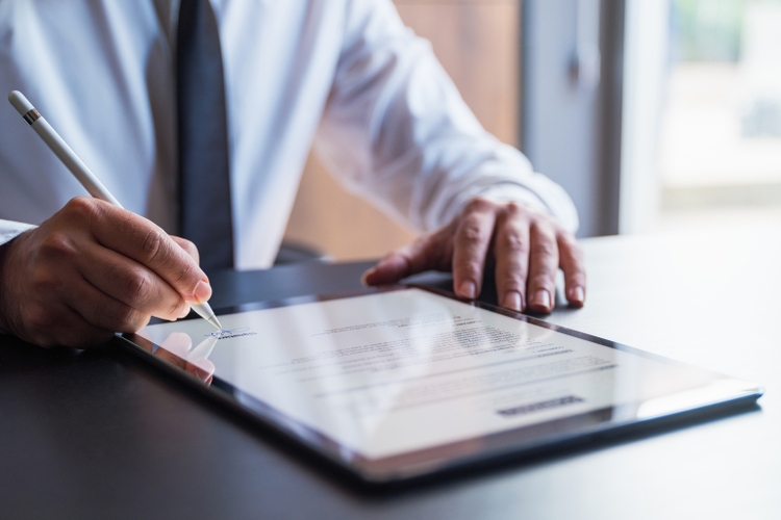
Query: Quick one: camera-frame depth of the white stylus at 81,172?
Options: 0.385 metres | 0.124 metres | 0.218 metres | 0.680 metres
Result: 0.680 metres
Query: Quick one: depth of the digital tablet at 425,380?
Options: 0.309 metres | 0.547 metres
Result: 0.547 metres
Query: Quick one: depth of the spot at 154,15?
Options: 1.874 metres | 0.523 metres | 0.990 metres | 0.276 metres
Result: 0.990 metres
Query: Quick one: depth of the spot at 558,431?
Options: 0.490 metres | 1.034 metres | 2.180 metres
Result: 0.490 metres
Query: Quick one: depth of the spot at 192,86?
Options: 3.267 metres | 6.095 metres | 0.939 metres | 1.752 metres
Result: 0.939 metres
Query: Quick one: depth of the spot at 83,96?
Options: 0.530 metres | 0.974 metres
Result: 0.974 metres
